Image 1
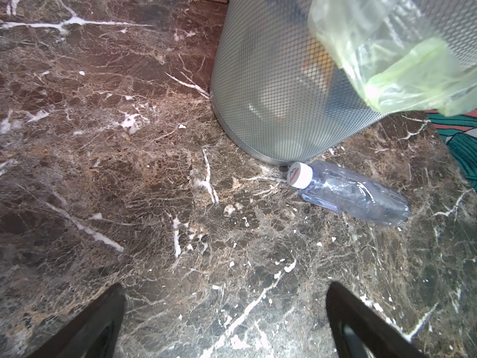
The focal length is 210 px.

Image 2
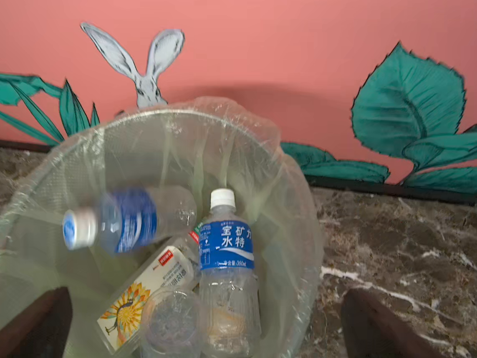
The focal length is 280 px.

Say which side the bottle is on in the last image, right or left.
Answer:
Left.
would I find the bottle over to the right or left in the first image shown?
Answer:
Right.
